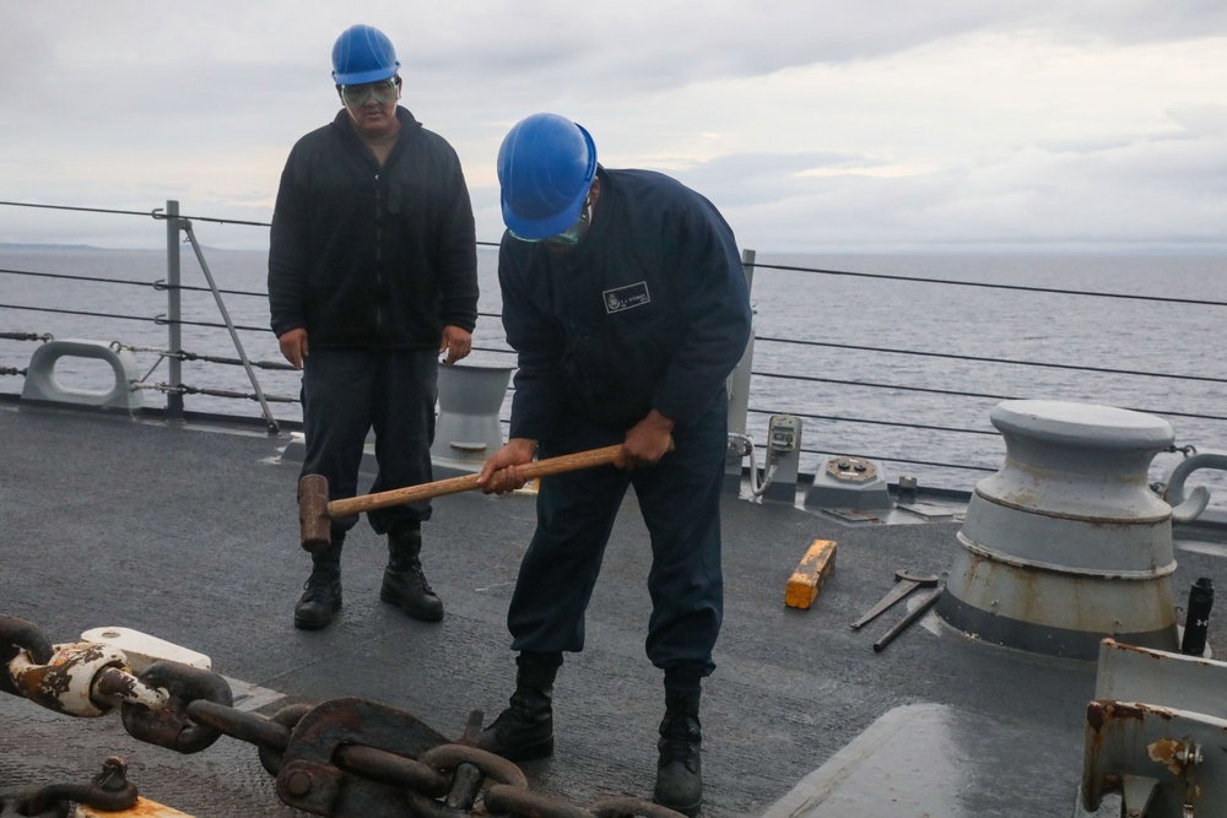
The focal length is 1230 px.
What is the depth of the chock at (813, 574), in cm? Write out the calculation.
Edge pixels: (830, 539), (791, 608)
True size ≈ 28.9 cm
Apparent size = sqrt((830 - 791)^2 + (608 - 539)^2) = 79 px
Distance = focal length * true size / apparent size = 1230 * 28.9 / 79 = 450.0 cm
